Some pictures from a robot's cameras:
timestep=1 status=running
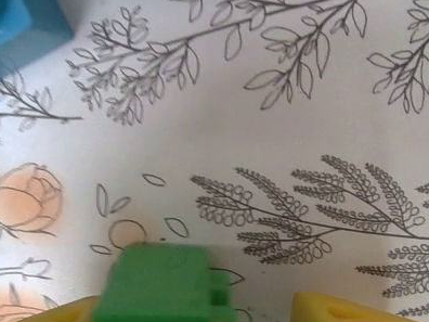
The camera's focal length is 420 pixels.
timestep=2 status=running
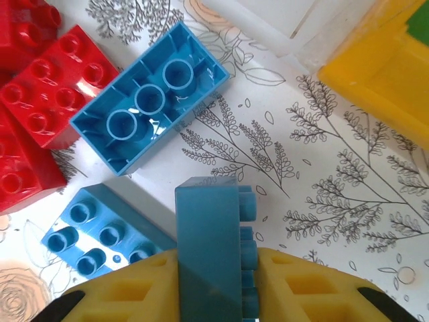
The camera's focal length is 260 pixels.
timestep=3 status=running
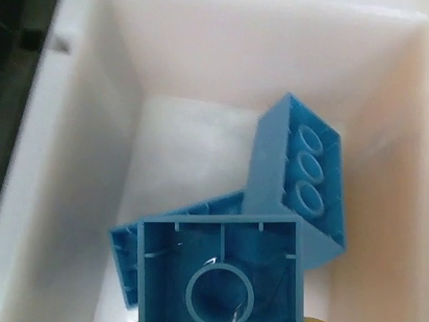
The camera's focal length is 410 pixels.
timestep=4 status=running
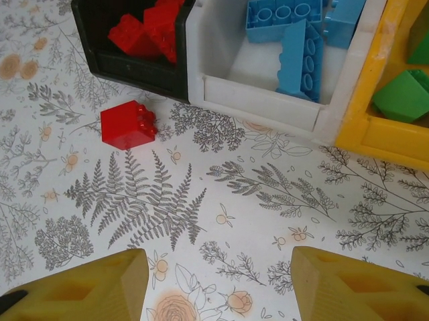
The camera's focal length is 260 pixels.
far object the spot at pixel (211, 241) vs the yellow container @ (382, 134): the spot at pixel (211, 241)
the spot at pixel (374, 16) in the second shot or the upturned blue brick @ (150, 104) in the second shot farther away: the upturned blue brick @ (150, 104) in the second shot
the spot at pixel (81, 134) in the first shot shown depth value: 96 millimetres
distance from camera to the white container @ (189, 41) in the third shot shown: 148 millimetres
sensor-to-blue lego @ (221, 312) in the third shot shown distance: 79 millimetres
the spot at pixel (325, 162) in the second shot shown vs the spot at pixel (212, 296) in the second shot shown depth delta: 56 millimetres
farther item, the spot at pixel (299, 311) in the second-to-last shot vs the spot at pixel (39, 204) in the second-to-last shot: the spot at pixel (39, 204) in the second-to-last shot
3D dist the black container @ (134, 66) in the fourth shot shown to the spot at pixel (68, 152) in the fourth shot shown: 130 millimetres
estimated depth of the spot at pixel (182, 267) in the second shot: 76 millimetres
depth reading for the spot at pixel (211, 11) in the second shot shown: 132 millimetres
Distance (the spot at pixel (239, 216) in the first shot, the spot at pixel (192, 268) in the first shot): 17 millimetres
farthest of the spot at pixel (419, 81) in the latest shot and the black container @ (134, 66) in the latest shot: the black container @ (134, 66) in the latest shot
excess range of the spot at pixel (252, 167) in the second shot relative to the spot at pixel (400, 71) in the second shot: 43 millimetres
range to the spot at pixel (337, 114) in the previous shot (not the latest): 176 millimetres
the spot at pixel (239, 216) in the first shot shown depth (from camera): 96 millimetres
